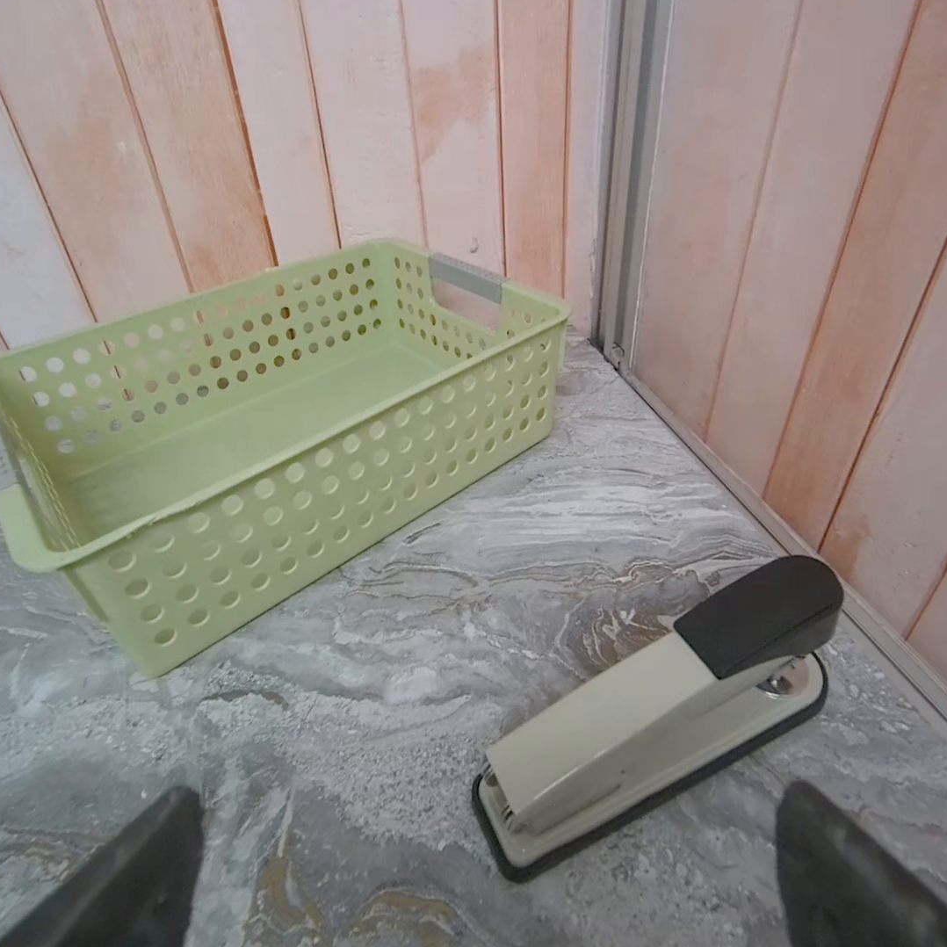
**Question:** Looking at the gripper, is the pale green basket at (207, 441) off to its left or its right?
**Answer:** left

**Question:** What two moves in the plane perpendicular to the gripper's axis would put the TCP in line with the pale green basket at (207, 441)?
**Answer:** 0.189 m left, 0.072 m down

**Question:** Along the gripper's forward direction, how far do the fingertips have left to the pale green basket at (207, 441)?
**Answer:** 0.314 m

